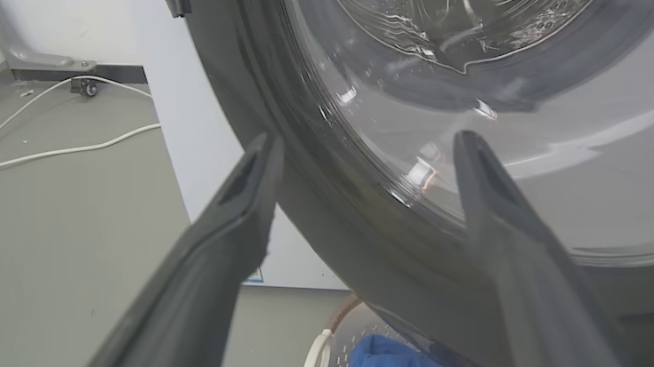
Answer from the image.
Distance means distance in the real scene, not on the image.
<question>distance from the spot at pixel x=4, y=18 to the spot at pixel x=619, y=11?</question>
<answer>1.295m</answer>
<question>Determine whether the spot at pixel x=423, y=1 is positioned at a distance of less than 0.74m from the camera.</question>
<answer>yes</answer>
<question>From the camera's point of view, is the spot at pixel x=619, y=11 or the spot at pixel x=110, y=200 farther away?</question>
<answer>the spot at pixel x=110, y=200</answer>
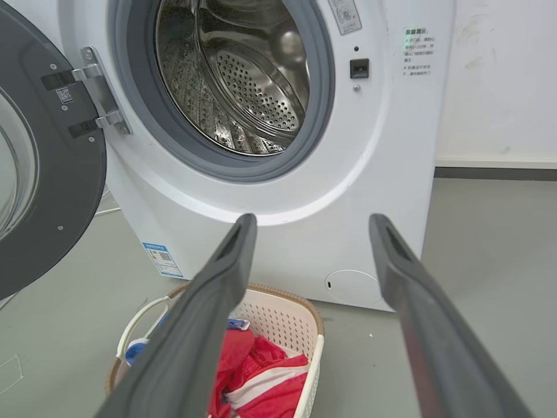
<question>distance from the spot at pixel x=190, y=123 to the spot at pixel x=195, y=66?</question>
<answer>0.238m</answer>
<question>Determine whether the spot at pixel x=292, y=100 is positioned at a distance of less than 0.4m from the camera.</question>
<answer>no</answer>
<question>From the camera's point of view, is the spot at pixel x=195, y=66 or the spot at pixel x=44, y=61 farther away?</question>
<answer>the spot at pixel x=195, y=66</answer>
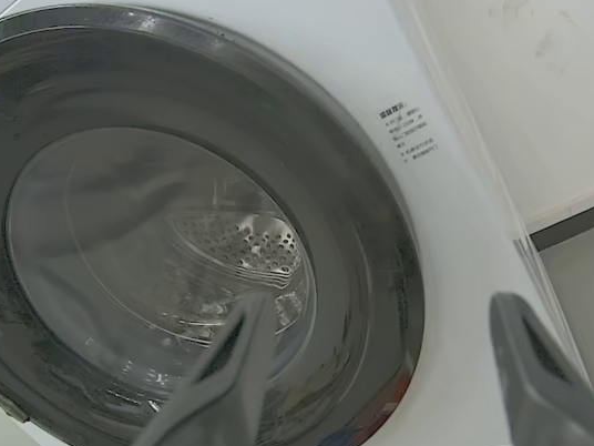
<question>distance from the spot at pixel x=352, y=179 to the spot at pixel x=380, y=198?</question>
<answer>0.025m</answer>
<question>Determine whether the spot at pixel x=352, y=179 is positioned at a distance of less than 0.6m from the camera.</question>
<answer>yes</answer>
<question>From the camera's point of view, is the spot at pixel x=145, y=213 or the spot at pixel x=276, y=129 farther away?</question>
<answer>the spot at pixel x=145, y=213</answer>
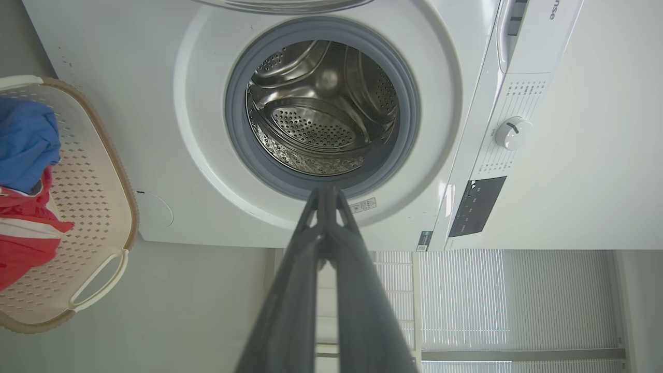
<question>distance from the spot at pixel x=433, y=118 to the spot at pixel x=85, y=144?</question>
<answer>0.579m</answer>
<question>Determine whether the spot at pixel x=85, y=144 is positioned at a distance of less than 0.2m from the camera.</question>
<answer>no</answer>
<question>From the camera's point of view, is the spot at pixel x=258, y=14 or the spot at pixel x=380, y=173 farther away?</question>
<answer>the spot at pixel x=380, y=173</answer>
